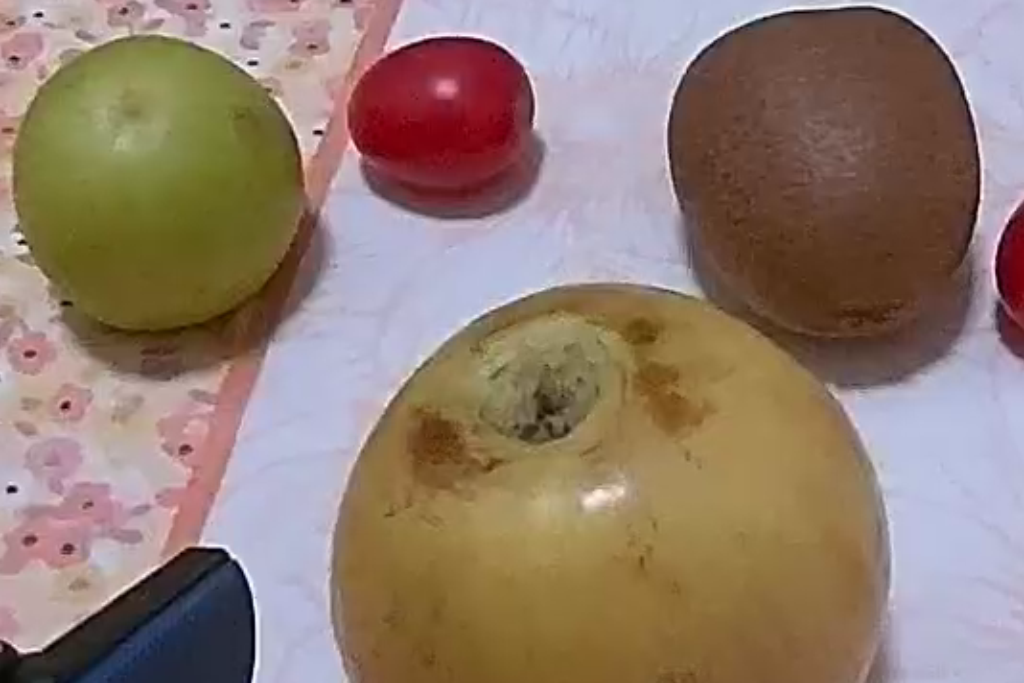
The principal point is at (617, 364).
Determine the 3D coordinates of the blemished yellow apple in the camera frame, defined as x right, y down, z forward, and express them in centimetres. (-0.5, 3.2, 15.4)
